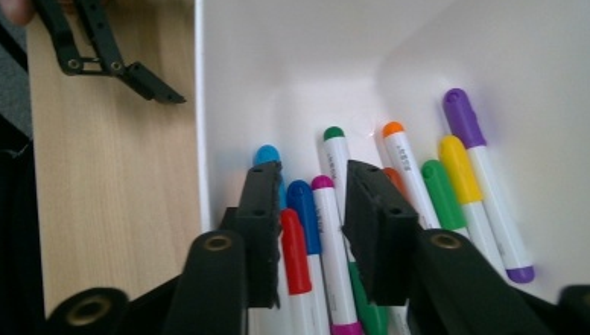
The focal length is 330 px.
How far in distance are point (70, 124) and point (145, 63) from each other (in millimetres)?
69

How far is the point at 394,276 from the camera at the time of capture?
0.08 m

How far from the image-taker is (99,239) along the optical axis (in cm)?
21.1

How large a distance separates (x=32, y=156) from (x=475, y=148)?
15.40 inches

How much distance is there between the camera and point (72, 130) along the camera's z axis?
226 mm

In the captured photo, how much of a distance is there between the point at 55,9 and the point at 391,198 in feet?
0.65

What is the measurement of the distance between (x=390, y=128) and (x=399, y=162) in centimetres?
2.4

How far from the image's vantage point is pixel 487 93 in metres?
0.22

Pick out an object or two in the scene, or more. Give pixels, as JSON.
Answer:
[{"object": "bin", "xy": [268, 51]}]

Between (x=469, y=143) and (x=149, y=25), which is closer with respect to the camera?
(x=469, y=143)

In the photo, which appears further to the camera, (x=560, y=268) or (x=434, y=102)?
(x=434, y=102)

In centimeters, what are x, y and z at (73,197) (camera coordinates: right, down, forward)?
(-14.8, 2.0, 21.6)

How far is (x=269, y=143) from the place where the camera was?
0.729 ft

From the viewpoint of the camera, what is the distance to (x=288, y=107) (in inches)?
9.10

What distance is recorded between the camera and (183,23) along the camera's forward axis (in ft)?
0.85

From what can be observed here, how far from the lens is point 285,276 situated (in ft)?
0.63

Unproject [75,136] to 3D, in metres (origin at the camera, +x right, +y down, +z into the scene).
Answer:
(-0.154, -0.022, 0.226)
